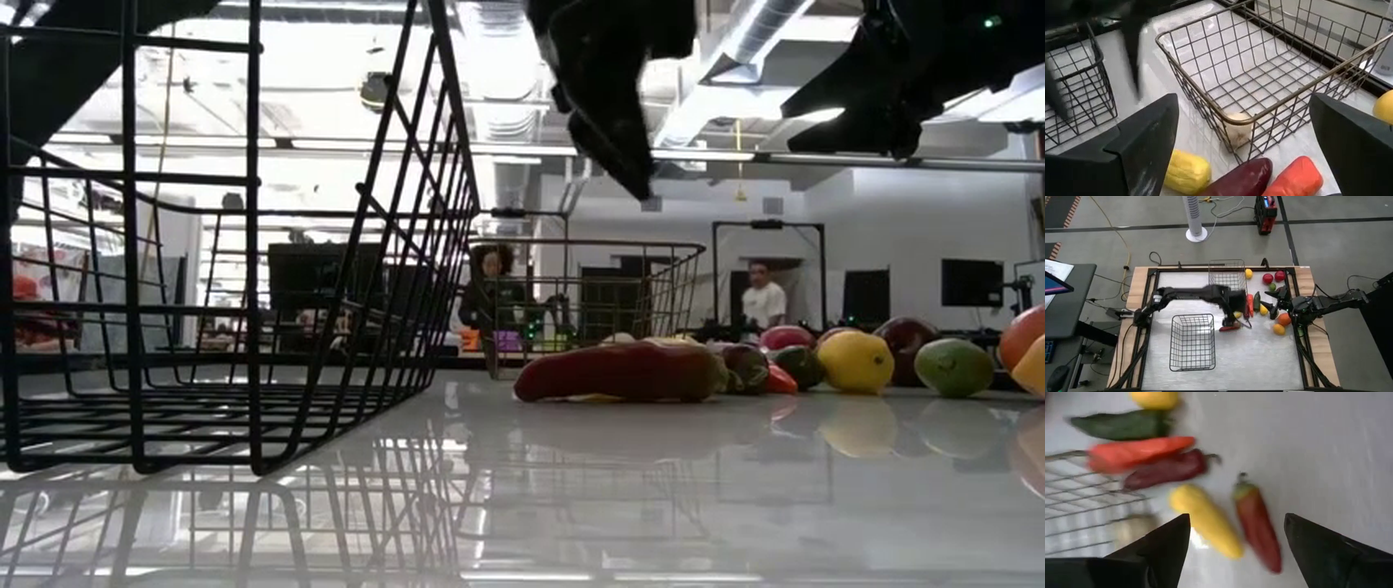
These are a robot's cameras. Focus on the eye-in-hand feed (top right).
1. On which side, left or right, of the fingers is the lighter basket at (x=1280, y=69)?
Relative to the end effector, the lighter basket at (x=1280, y=69) falls on the right.
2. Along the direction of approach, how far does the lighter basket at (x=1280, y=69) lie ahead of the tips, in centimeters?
The axial distance from the jaws to the lighter basket at (x=1280, y=69) is 35.2 cm.
